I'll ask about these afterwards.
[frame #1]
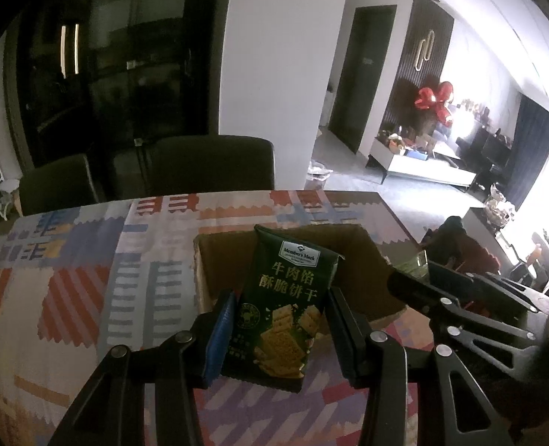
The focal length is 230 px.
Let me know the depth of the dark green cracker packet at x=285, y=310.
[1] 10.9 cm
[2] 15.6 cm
[1] 10.9 cm
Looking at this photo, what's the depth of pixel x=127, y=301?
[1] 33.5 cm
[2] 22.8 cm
[1] 33.5 cm
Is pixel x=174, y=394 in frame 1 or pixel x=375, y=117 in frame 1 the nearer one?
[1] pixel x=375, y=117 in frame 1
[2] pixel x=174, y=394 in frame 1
[2] pixel x=174, y=394 in frame 1
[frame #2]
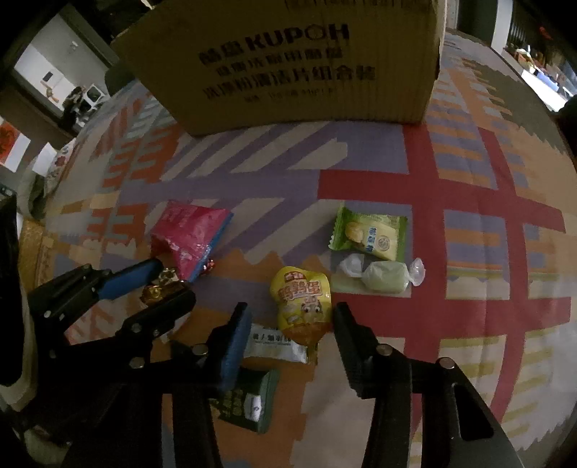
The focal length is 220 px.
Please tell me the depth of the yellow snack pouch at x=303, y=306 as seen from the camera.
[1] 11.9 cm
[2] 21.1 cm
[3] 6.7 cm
[1] 11.9 cm
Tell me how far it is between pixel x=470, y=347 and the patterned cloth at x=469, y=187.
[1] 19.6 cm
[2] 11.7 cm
[2] 11.7 cm
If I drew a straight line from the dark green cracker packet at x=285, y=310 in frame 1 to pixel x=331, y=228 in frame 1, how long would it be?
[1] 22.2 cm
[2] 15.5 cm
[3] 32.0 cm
[1] 22.2 cm
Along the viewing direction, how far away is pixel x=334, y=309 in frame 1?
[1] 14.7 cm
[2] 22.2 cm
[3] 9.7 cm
[3] 9.7 cm
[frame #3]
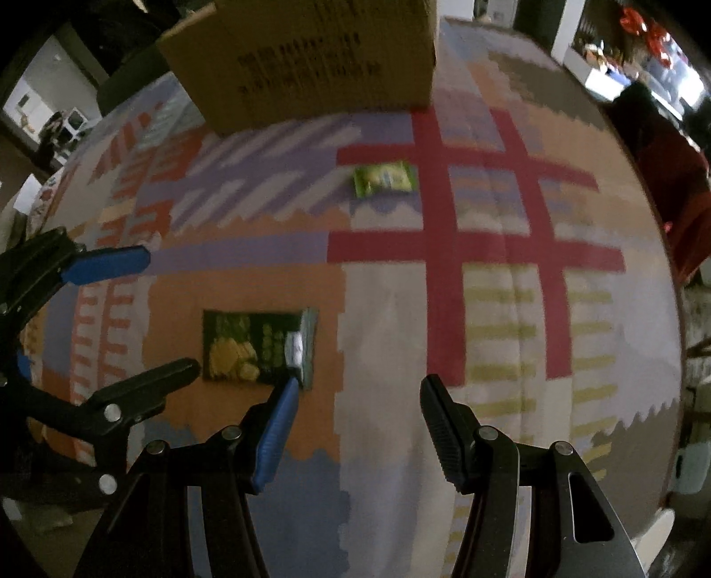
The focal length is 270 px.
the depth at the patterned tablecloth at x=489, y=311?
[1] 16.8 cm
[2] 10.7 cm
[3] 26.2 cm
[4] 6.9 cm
[1] 16.8 cm
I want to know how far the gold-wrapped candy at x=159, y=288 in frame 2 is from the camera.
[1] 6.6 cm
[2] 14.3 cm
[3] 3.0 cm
[2] 14.3 cm
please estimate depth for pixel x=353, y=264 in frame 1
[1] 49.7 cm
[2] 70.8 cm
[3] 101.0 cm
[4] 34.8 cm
[4] 34.8 cm
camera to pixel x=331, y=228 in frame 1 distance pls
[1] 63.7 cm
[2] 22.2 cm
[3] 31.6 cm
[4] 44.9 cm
[3] 31.6 cm
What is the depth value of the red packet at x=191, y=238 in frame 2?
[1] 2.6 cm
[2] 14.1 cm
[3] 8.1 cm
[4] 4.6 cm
[2] 14.1 cm
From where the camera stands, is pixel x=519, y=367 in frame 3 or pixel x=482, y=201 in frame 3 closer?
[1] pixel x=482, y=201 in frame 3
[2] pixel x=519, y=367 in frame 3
[2] pixel x=519, y=367 in frame 3
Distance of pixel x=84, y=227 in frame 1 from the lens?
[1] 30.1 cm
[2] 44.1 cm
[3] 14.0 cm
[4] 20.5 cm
[2] 44.1 cm
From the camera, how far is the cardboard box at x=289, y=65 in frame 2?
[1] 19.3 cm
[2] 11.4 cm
[2] 11.4 cm
